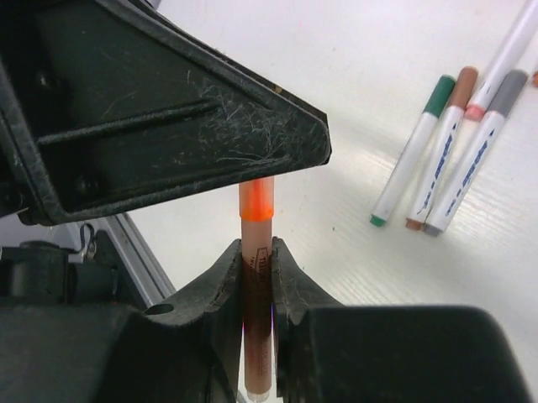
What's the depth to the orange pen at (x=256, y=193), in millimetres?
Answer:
Approximately 116 millimetres.
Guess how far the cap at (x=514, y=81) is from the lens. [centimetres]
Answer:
Looks like 21.4 centimetres.
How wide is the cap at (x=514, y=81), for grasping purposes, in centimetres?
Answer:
Looks like 1.2 centimetres.
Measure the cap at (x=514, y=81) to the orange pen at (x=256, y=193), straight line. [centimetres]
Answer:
Estimated: 20.6 centimetres.
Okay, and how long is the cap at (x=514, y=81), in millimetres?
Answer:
Roughly 29 millimetres at its longest.
